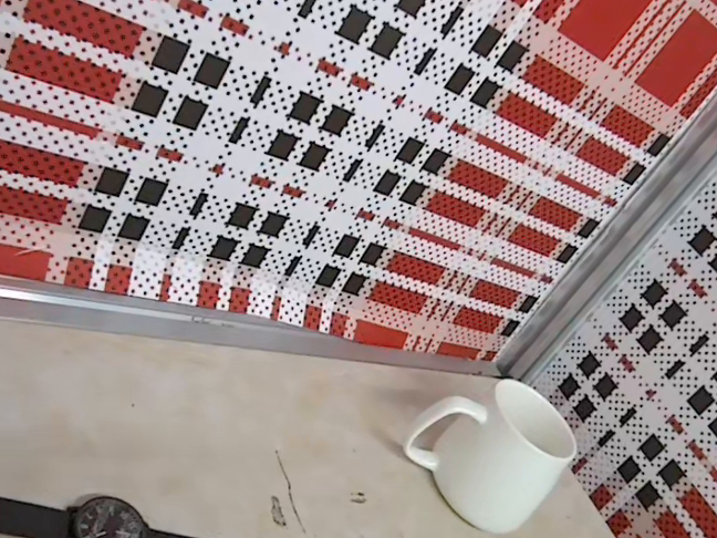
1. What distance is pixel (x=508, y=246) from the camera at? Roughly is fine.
0.76 metres
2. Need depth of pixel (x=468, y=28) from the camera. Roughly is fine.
0.58 metres
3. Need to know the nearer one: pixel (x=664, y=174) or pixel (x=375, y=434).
Pixel (x=375, y=434)
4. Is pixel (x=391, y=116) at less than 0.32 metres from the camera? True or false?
False
